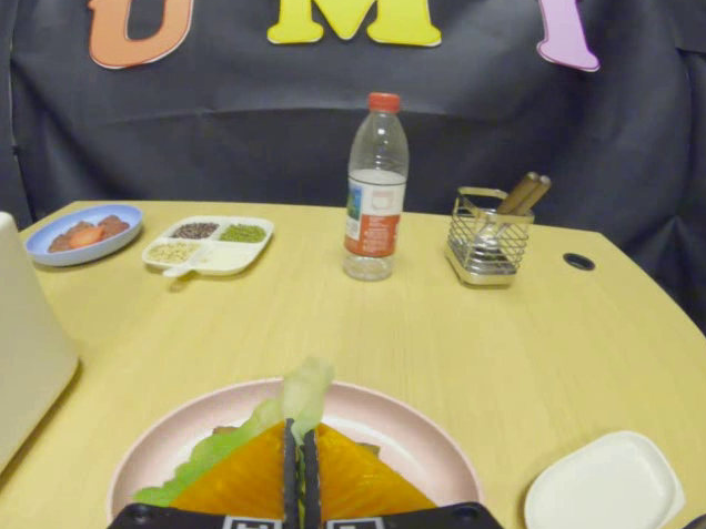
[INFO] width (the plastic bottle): 5.9 cm.
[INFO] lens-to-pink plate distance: 21.8 cm.
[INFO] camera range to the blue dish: 45.7 cm.
